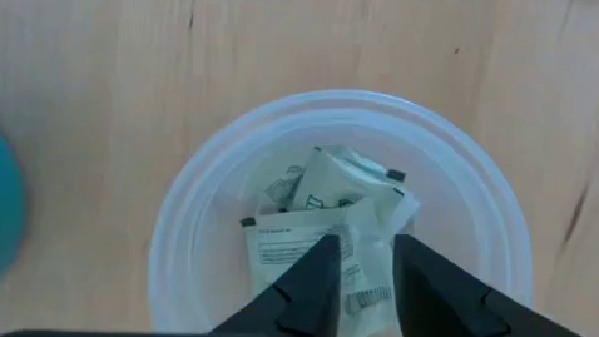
The 3D distance between the spot at (406,134) and the spot at (436,296) comes to 92 mm.
Checking the spot at (436,296) against the spot at (14,152), the one with less depth is the spot at (436,296).
In camera coordinates, the spot at (41,25) has a depth of 160 mm.
The distance from the camera to the spot at (174,15) comes out to 158 mm.
The scene depth at the spot at (406,134) is 152 mm.
The z-distance from the camera to the spot at (415,154) is 150 mm.
